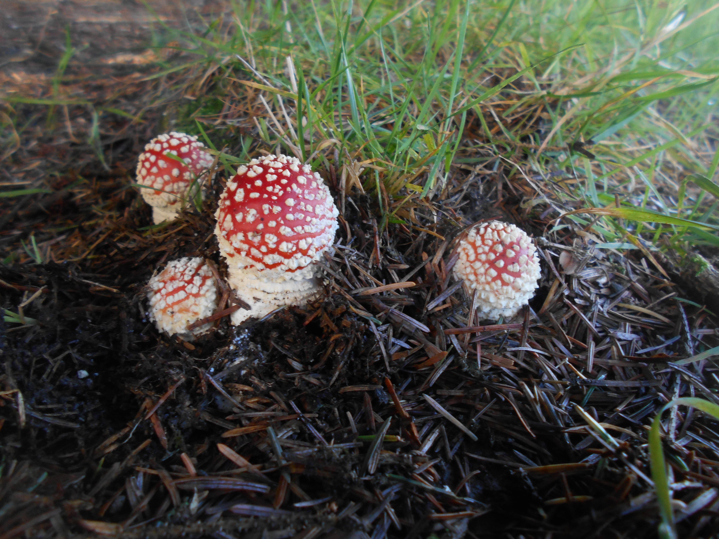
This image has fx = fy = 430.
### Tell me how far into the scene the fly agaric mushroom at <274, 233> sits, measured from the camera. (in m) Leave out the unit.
0.20

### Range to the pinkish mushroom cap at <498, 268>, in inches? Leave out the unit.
8

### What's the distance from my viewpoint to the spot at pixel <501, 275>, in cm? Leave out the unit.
21

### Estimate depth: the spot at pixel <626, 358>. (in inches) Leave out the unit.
8

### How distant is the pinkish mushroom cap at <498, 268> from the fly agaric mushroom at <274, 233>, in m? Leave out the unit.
0.11

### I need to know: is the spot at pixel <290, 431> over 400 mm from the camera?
No.

